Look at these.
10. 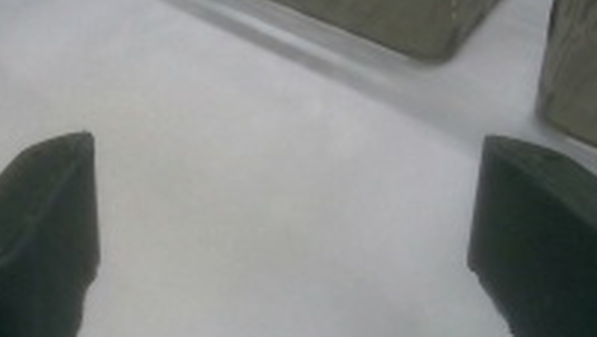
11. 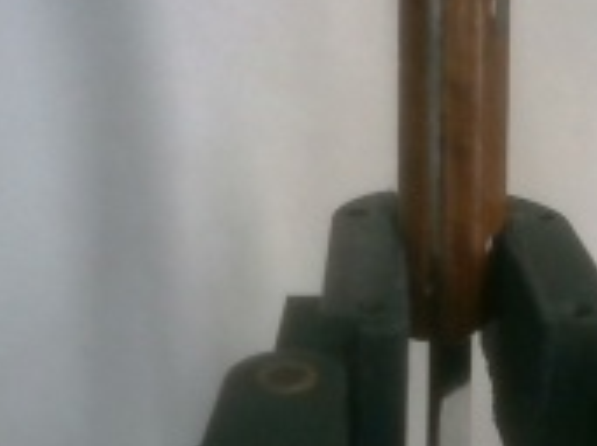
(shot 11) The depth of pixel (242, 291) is 14 centimeters.
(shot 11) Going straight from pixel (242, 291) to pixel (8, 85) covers 5 centimeters.
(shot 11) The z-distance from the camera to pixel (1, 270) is 13 centimeters.
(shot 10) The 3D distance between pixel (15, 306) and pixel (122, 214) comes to 17 centimeters.
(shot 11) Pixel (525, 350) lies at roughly 8 centimeters from the camera.
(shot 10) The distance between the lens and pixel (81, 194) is 9 centimeters.
